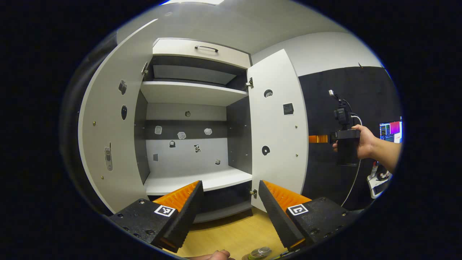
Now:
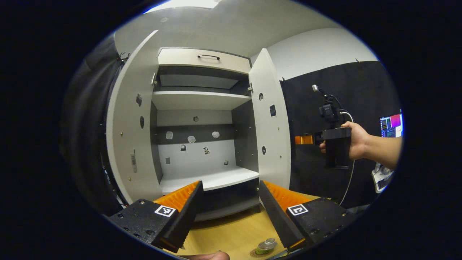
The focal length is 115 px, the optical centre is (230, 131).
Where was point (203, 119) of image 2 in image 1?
[195, 115]
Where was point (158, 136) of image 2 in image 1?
[146, 130]
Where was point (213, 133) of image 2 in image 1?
[206, 130]
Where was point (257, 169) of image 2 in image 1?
[250, 171]
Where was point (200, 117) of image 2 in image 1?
[192, 112]
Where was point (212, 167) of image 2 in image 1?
[202, 167]
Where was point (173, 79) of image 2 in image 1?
[166, 71]
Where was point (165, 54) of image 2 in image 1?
[161, 44]
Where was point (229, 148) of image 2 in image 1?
[221, 147]
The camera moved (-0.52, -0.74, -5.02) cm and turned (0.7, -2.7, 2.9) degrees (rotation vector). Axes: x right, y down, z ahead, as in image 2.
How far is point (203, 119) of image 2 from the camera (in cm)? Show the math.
In image 1: (195, 115)
Lens distortion: small
Without the rotation = (195, 115) rotated by (-0.7, 2.7, -2.9) degrees = (200, 118)
Parallax in x = 200 - 203 = -3 px, too small to triangulate
Estimated depth ≈ 70.1 cm
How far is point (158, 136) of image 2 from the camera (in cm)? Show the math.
In image 1: (146, 130)
Lens distortion: too large to triangulate
Estimated depth ≈ 56.8 cm
